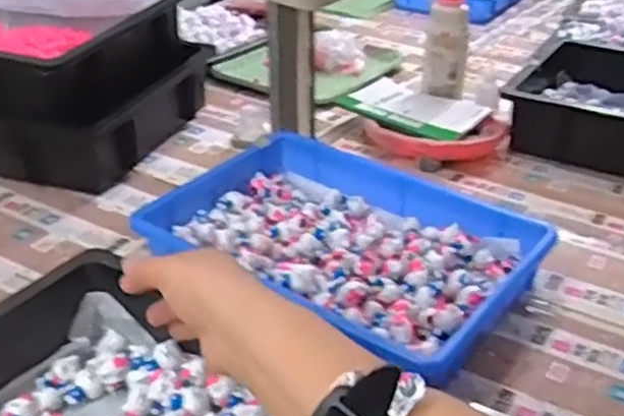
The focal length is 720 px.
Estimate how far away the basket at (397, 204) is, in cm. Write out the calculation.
Edge pixels: (131, 220), (554, 244)
True size ≈ 43.2 cm
Size in the image = sqrt((554 - 131)^2 + (244 - 220)^2) = 424 px
Distance = focal length * true size / size in the image = 720 * 43.2 / 424 = 73.4 cm
